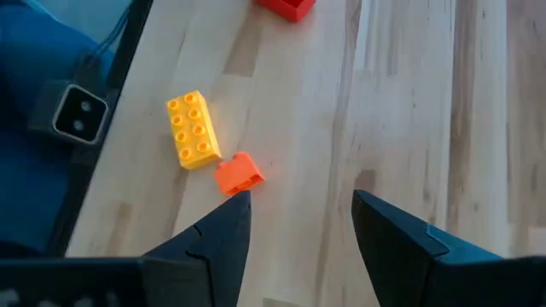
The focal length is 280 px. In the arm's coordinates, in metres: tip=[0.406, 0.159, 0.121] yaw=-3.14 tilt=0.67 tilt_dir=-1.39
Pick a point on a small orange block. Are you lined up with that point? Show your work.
Small orange block: at (237, 174)
Spot straight below the gripper: (312, 222)
Gap right in the picture ≈ -0.057 m
Gap up in the picture ≈ 0.034 m
Picture right, in the arm's axes = (cos(yaw), sin(yaw)) = (cos(-3.14), sin(-3.14)) = (-1.000, -0.002)
Picture up, in the arm's axes = (-sin(yaw), cos(yaw)) = (0.002, -1.000)
Move = gap right * picture right + gap up * picture up = -0.057 * (-1.000, -0.002) + 0.034 * (0.002, -1.000) = (0.057, -0.034) m
Goal = tip + move = (0.406, 0.159) + (0.057, -0.034) = (0.463, 0.125) m
Length of the move = sqrt(0.057^2 + (-0.034)^2) = 0.066 m
Lined up (within 0.02 m)? 0.066 >= 0.02, so no
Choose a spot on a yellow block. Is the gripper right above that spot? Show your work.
Yellow block: at (192, 129)
Spot straight below the gripper: (312, 222)
Gap right in the picture ≈ -0.102 m
Gap up in the picture ≈ 0.077 m
Picture right, in the arm's axes = (cos(yaw), sin(yaw)) = (cos(-3.14), sin(-3.14)) = (-1.000, -0.002)
Picture up, in the arm's axes = (-sin(yaw), cos(yaw)) = (0.002, -1.000)
Move = gap right * picture right + gap up * picture up = -0.102 * (-1.000, -0.002) + 0.077 * (0.002, -1.000) = (0.102, -0.077) m
Goal = tip + move = (0.406, 0.159) + (0.102, -0.077) = (0.508, 0.082) m
Length of the move = sqrt(0.102^2 + (-0.077)^2) = 0.128 m
Lined up (within 0.02 m)? 0.128 >= 0.02, so no
